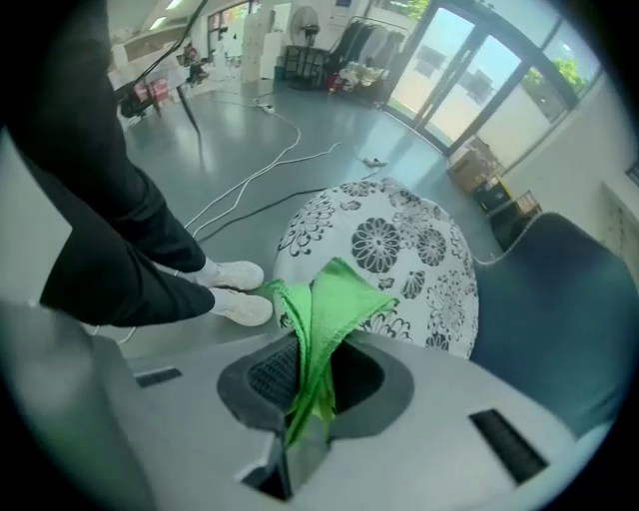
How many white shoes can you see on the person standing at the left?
There are two white shoes.
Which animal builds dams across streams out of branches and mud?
Beavers build dams from branches and mud.
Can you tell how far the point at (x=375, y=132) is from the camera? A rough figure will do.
Depth: 1404mm.
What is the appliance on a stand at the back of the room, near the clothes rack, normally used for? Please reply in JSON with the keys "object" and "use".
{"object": "fan", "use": "moving air to cool people or a room"}
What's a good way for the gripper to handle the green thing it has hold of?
Pinch it firmly; it's soft and won't break.
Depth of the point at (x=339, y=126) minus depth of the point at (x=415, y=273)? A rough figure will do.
It's 1023mm deeper.
